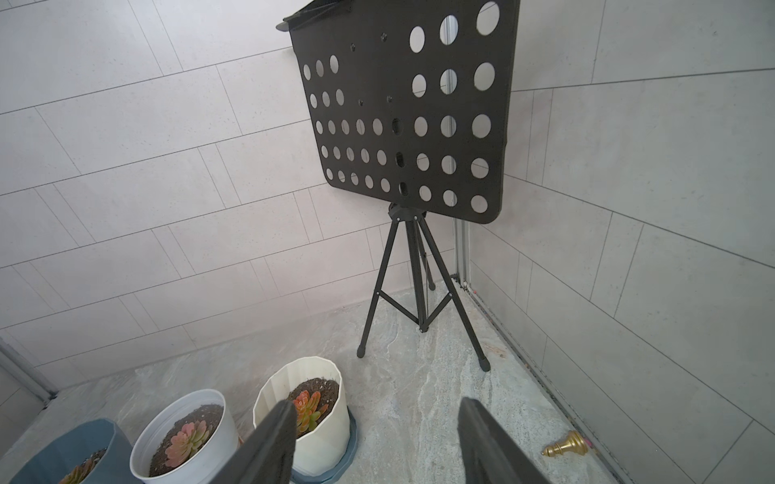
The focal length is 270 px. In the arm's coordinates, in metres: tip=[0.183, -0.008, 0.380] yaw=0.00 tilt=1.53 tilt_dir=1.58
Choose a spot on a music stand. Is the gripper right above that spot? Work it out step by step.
Music stand: at (410, 136)
Where the gripper would land: below the picture
Offset right in the picture: about 0.051 m
Offset up in the picture: about 0.351 m
Picture right, in the arm's axes = (cos(yaw), sin(yaw)) = (cos(0.00), sin(0.00)) = (1.000, 0.000)
Picture up, in the arm's axes = (-sin(yaw), cos(yaw)) = (0.000, 1.000)
Move = offset right * picture right + offset up * picture up = 0.051 * (1.000, 0.000) + 0.351 * (0.000, 1.000) = (0.051, 0.351) m
New position = tip + move = (0.183, -0.008) + (0.051, 0.351) = (0.234, 0.343) m
Distance to move = sqrt(0.051^2 + 0.351^2) = 0.355 m
Lined up (within 0.02 m)? 0.355 >= 0.02, so no
